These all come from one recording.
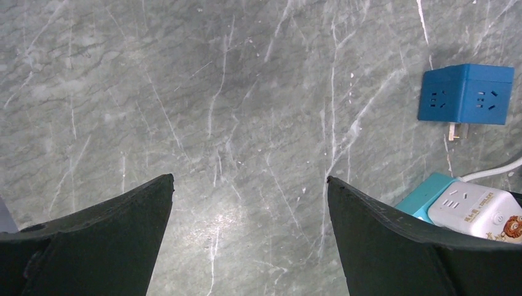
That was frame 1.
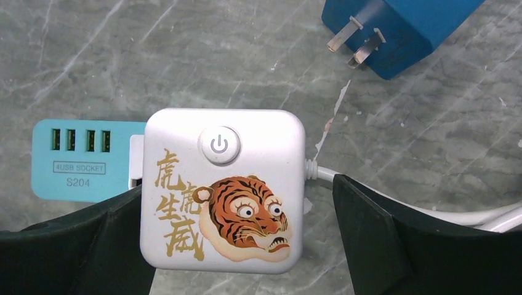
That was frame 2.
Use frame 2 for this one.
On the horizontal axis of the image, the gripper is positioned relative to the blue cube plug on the left.
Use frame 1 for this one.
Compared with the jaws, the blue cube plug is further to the right in the image.
